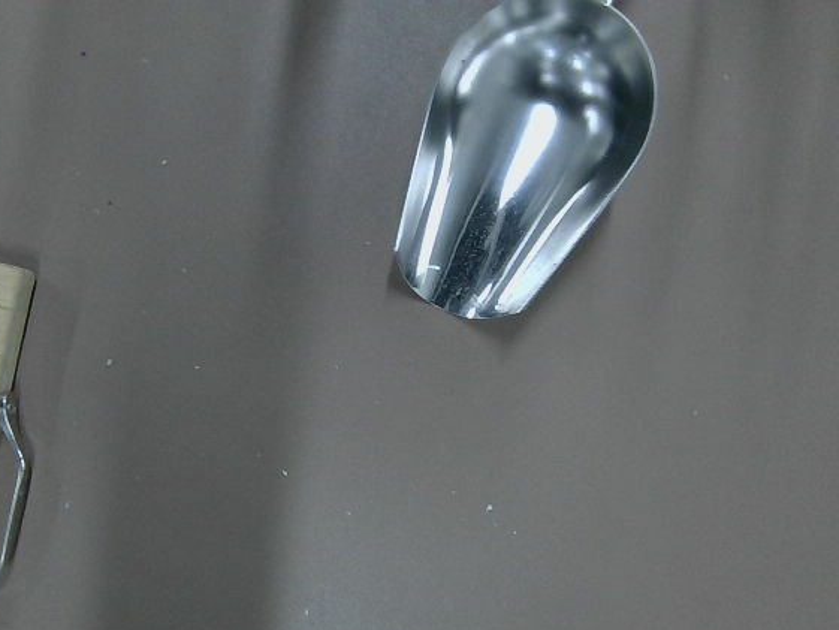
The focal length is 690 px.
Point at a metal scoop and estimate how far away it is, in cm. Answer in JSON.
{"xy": [537, 123], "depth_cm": 32.1}
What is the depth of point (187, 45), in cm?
34.7
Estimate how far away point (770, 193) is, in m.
0.345
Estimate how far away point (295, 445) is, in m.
0.343
